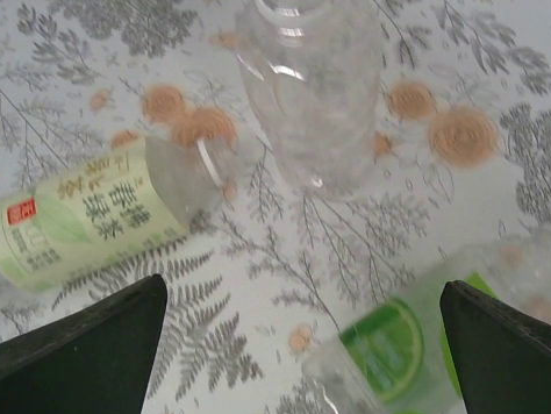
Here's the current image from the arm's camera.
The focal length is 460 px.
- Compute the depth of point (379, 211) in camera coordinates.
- Around 11.1 in.
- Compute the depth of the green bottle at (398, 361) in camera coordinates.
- Around 7.8 in.
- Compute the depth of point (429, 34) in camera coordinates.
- Around 12.4 in.
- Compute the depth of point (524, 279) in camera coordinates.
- Around 9.6 in.
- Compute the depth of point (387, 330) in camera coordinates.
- Around 8.1 in.
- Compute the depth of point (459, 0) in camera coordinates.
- Around 12.5 in.
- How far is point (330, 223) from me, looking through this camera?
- It's 11.2 in away.
